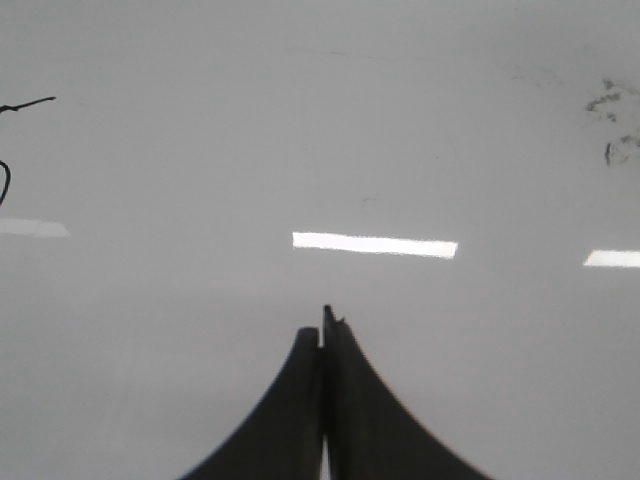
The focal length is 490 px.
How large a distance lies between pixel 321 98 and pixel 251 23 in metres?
0.071

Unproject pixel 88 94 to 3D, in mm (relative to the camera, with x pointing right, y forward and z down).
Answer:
(-156, 340, -92)

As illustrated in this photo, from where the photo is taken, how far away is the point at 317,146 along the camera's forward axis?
333 millimetres

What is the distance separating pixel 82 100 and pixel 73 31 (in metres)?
0.049

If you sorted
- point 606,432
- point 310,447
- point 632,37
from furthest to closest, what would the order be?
point 632,37, point 606,432, point 310,447

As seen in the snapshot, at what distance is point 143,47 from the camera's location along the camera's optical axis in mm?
341

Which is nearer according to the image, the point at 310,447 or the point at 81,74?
the point at 310,447

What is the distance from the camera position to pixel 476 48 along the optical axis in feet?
1.100

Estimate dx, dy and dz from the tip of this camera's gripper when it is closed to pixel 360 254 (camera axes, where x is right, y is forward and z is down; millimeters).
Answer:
(26, 209, -15)

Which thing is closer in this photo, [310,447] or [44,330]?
[310,447]

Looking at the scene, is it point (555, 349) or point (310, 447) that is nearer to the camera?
point (310, 447)

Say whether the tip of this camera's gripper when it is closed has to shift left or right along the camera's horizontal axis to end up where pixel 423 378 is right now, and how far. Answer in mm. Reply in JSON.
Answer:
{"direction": "right", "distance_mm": 65}

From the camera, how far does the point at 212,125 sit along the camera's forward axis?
0.336m

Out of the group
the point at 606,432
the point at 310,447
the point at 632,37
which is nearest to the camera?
the point at 310,447

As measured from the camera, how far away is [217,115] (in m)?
0.336

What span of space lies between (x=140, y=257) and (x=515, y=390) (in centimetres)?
25.8

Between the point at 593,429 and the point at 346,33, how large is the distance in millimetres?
302

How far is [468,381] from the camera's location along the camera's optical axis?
0.317 m

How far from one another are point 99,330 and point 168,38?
0.202m

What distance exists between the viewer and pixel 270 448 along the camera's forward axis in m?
0.068

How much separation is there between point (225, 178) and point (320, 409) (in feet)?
0.864

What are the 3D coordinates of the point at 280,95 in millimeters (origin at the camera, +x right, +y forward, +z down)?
(-25, 336, -91)

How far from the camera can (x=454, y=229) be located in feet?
1.070

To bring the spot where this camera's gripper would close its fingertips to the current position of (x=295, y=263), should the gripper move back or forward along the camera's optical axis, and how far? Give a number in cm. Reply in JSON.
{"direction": "forward", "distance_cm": 21.0}

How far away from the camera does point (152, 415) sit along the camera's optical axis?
32.0cm

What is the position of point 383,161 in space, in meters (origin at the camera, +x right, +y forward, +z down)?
(0.045, 0.331, -0.045)

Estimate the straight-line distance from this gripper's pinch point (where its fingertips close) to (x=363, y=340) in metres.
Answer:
0.210
